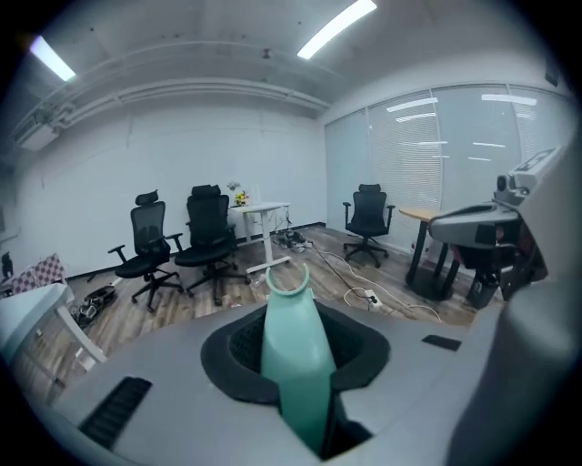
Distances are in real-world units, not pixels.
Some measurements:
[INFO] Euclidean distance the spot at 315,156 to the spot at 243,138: 156.0 cm.
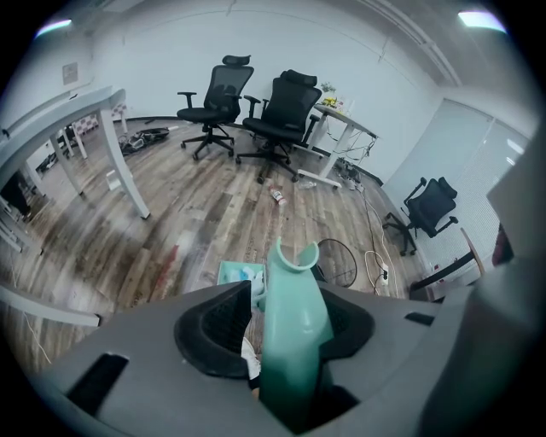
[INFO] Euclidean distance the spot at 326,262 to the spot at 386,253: 81.5 cm.
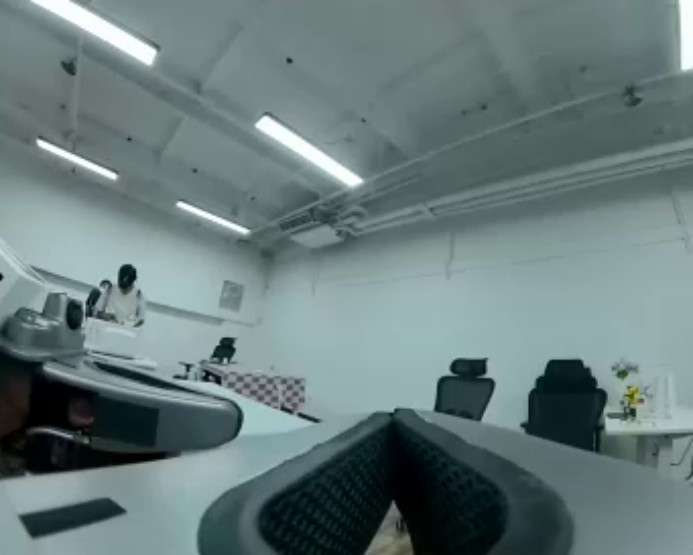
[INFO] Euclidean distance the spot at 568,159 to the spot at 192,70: 397.2 cm.
